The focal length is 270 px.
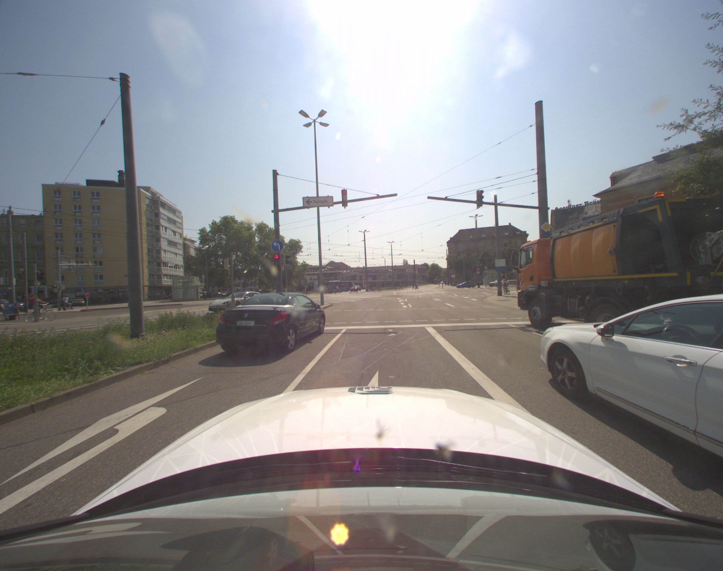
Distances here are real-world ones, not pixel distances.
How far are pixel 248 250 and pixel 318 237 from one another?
50.4 metres

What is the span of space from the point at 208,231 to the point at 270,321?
72284 millimetres

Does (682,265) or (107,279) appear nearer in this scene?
(682,265)

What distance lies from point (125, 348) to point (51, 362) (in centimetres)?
95

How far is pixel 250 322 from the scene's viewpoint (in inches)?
242

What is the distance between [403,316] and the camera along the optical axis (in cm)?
1337

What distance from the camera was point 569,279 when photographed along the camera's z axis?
746 centimetres

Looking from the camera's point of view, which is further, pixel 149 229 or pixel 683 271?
pixel 149 229

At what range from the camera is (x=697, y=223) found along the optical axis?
5.74 m

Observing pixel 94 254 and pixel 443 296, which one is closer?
pixel 443 296

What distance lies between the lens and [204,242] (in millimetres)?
65488

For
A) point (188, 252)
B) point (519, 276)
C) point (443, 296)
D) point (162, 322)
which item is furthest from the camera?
point (188, 252)

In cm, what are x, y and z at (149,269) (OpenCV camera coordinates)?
(-4639, -304, 5774)

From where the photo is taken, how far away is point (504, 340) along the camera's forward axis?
7.19 metres

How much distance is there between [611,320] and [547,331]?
112 centimetres

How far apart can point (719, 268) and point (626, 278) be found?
1211 millimetres

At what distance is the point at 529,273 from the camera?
9.59 meters

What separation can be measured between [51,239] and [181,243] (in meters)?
24.4

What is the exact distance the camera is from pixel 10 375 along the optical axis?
4.09m

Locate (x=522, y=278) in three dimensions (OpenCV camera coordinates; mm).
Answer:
(5796, -219, 10092)

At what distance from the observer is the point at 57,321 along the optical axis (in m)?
17.5

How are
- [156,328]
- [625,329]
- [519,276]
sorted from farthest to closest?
[519,276] > [156,328] > [625,329]

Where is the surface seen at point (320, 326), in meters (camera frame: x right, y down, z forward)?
(-1.50, 1.37, 8.86)
